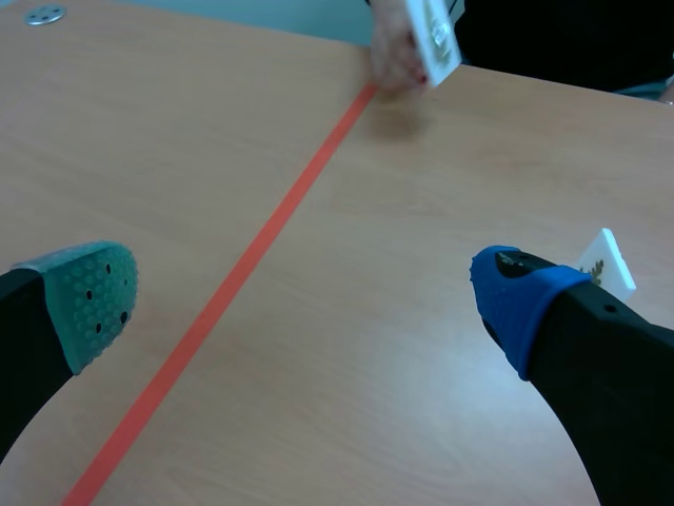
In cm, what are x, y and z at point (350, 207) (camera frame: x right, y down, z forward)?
(0.7, -4.9, 46.3)

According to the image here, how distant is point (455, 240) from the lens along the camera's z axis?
432mm

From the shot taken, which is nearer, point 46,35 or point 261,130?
point 261,130

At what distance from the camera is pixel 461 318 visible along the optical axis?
1.251ft

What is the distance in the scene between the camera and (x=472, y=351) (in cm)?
36.3

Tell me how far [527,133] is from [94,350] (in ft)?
1.779

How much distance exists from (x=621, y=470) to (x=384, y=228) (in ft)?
1.255

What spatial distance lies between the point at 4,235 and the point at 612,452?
1.943ft

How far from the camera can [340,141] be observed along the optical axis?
526 millimetres

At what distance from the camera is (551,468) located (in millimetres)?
308

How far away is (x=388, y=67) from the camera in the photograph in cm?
51.6

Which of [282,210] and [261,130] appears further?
[261,130]

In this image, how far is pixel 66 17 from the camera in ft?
2.528

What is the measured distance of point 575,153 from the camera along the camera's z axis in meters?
0.497

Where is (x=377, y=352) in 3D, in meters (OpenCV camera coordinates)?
(0.030, 0.090, 0.367)

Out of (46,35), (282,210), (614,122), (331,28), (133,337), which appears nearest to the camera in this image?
(133,337)

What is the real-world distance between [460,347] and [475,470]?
0.324 feet
